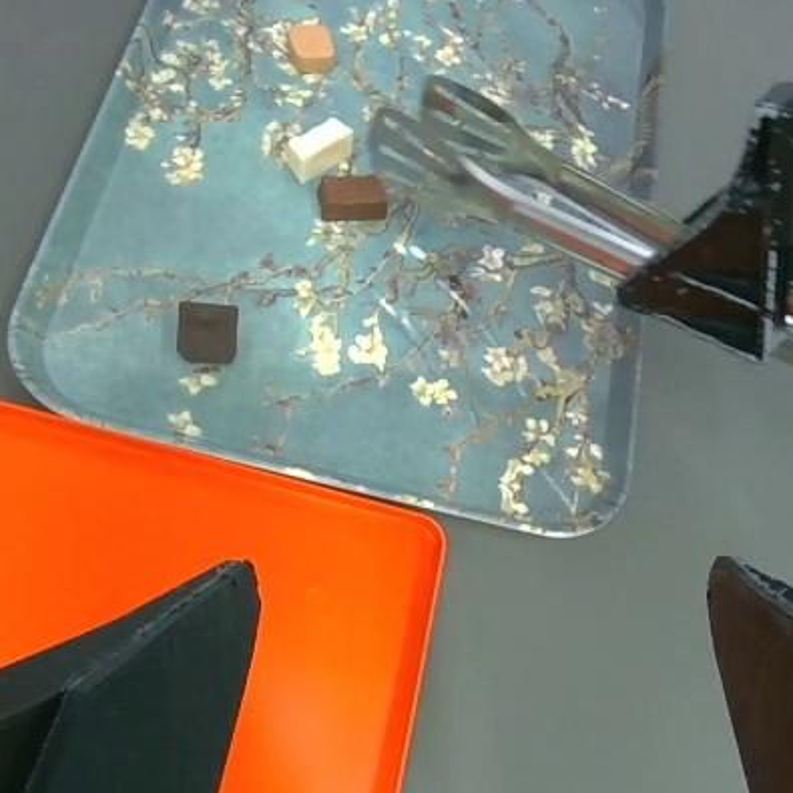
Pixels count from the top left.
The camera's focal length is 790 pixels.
is the orange tray at (13, 526) left or right of the dark square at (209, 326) in this picture?

left

So in this frame, is the gripper off to the right or the left of the blue blossom-patterned tray at (432, 364)?

right

Which vertical direction in the frame gets the blue blossom-patterned tray at (432, 364) over to the orange tray at (13, 526)?

down

Would a 0.1 m forward shift leave the gripper's fingertips beyond the dark square? (yes/no)

no

Ignoring left and right, is the dark square up or down from the orange tray at (13, 526) in the picture?

up

